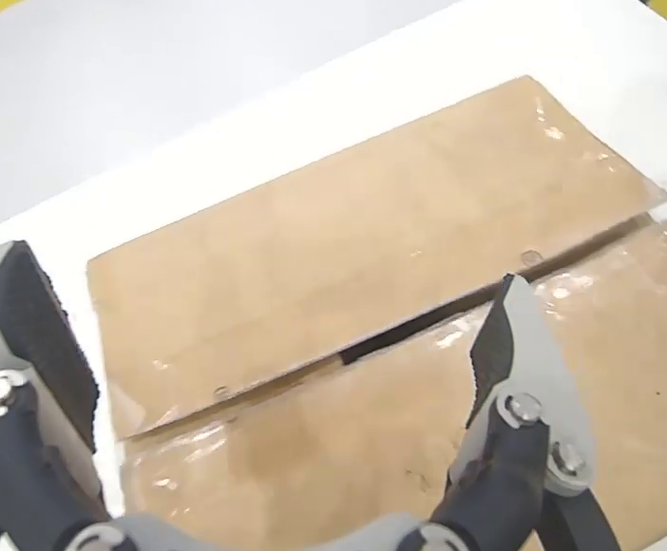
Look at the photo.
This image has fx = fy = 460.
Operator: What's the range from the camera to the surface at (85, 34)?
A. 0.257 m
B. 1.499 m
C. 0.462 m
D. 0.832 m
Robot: B
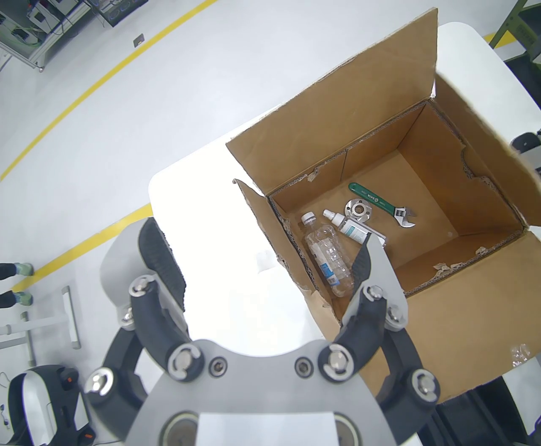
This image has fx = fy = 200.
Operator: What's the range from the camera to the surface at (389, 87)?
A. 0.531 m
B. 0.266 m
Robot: B
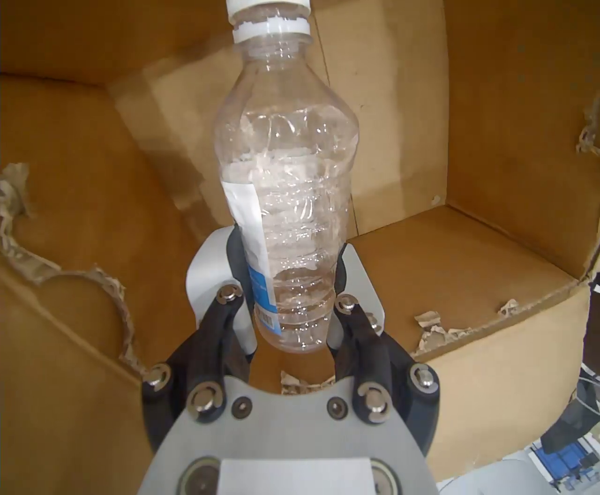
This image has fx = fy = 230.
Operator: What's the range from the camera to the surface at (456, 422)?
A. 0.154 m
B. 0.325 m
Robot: A
